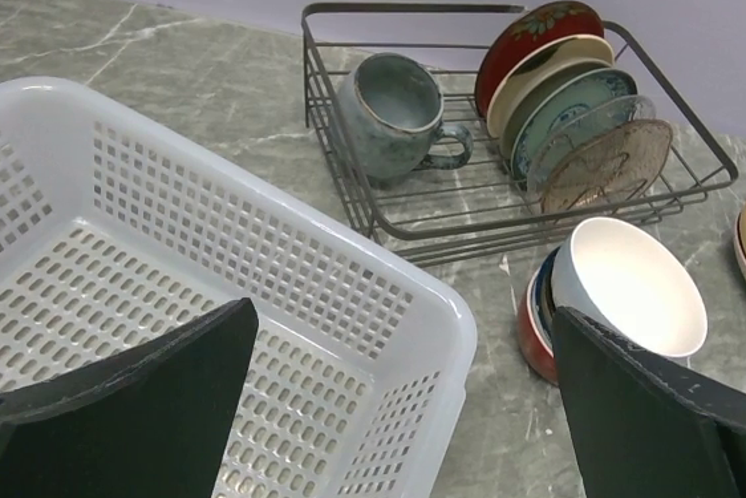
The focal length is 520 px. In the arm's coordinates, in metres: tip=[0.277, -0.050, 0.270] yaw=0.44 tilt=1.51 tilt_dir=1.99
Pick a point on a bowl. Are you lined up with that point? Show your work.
Bowl: at (616, 274)
Where the gripper would land if lowered vertically: (293, 491)
Offset right in the picture ≈ 0.213 m
Offset up in the picture ≈ 0.153 m
Picture right, in the arm's axes = (cos(yaw), sin(yaw)) = (cos(0.44), sin(0.44)) = (0.905, 0.426)
Picture up, in the arm's axes = (-sin(yaw), cos(yaw)) = (-0.426, 0.905)
Move = offset right × picture right + offset up × picture up = 0.213 × (0.905, 0.426) + 0.153 × (-0.426, 0.905) = (0.128, 0.229) m
Target = tip + move = (0.277, -0.050) + (0.128, 0.229) = (0.405, 0.179) m
Length of the move = √(0.128² + 0.229²) = 0.262 m
Lined up (within 0.02 m)? 0.262 ≥ 0.02, so no
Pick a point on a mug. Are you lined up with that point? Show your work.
Mug: at (389, 97)
Where the gripper would land if lowered vertically: (293, 491)
Offset right in the picture ≈ 0.028 m
Offset up in the picture ≈ 0.317 m
Picture right, in the arm's axes = (cos(yaw), sin(yaw)) = (cos(0.44), sin(0.44)) = (0.905, 0.426)
Picture up, in the arm's axes = (-sin(yaw), cos(yaw)) = (-0.426, 0.905)
Move = offset right × picture right + offset up × picture up = 0.028 × (0.905, 0.426) + 0.317 × (-0.426, 0.905) = (-0.110, 0.299) m
Target = tip + move = (0.277, -0.050) + (-0.110, 0.299) = (0.167, 0.249) m
Length of the move = √((-0.110)² + 0.299²) = 0.319 m
Lined up (within 0.02 m)? 0.319 ≥ 0.02, so no
